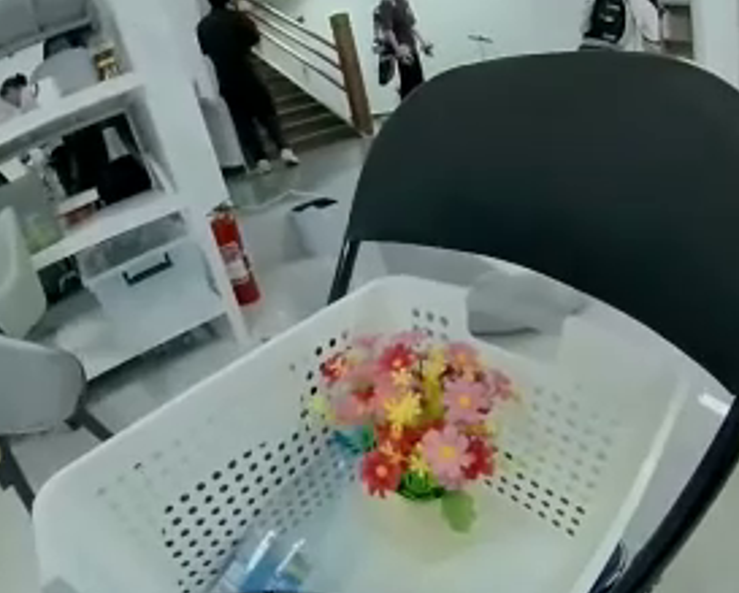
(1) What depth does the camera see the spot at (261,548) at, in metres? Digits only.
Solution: 0.277
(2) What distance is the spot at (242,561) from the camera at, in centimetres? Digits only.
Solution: 26.6
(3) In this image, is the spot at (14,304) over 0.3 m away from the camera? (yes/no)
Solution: yes
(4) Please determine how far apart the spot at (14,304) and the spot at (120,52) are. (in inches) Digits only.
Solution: 46.9
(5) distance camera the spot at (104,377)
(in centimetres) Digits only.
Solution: 147.6
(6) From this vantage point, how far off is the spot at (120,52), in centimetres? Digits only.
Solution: 136.8
